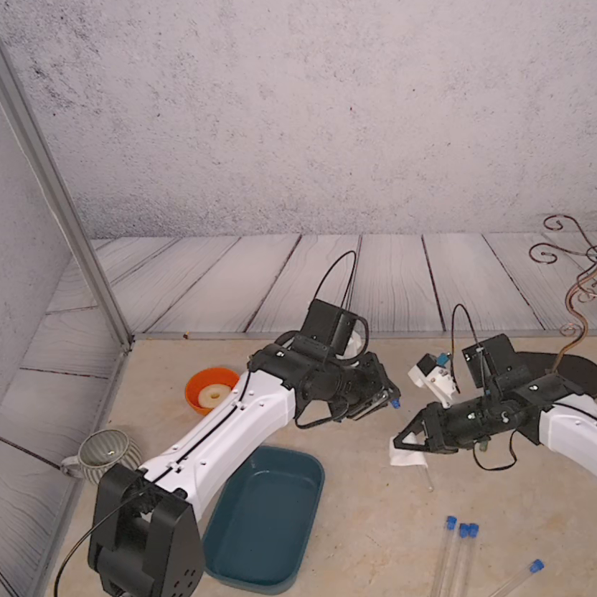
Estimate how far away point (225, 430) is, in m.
0.542
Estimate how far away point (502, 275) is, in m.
1.160
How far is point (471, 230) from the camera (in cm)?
107.3
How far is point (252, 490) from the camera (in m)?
0.977
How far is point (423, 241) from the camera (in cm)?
109.8
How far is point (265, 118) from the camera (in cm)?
91.3
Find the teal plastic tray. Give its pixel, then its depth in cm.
(260, 526), 94.0 cm
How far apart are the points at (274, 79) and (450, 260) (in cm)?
48.7
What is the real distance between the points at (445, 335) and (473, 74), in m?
0.562
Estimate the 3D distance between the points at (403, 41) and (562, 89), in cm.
27.0
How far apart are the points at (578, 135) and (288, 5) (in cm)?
51.9
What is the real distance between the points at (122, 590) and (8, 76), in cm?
80.4
